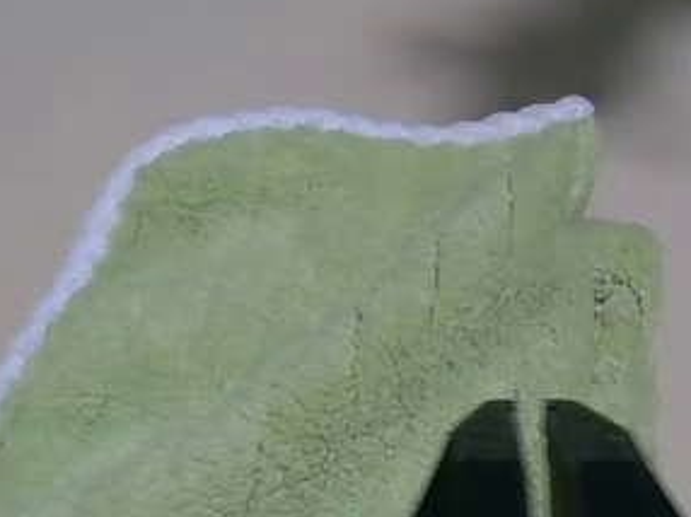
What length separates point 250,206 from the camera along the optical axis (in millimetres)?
242

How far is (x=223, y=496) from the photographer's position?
15.3cm

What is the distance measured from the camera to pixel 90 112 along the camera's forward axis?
1.208 ft

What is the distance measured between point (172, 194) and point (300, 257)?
1.46 inches

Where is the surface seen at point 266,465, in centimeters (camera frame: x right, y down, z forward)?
(-1.3, 3.4, 15.6)

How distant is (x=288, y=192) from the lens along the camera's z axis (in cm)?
24.4

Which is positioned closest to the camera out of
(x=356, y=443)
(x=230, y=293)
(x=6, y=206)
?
(x=356, y=443)

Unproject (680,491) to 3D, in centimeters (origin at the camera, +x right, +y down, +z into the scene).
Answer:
(8.3, 5.8, 22.5)

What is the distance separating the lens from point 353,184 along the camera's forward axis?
9.66 inches

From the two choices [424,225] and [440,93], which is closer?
[424,225]

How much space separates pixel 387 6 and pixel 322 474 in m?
0.305

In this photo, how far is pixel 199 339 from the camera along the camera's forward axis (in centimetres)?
21.3

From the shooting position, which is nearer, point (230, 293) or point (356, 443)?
point (356, 443)

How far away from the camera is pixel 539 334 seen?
0.184m

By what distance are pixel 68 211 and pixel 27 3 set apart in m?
0.158

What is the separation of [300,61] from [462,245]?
21.6 centimetres

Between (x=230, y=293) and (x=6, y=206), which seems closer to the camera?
(x=230, y=293)

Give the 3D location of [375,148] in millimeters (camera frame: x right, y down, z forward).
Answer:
(8, -28, 250)

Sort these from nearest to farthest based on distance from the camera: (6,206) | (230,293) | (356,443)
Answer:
(356,443) → (230,293) → (6,206)

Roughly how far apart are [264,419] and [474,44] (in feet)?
0.879

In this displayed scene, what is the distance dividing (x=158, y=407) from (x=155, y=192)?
0.062 metres

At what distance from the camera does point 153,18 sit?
423 millimetres

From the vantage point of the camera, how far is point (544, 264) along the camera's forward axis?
202mm
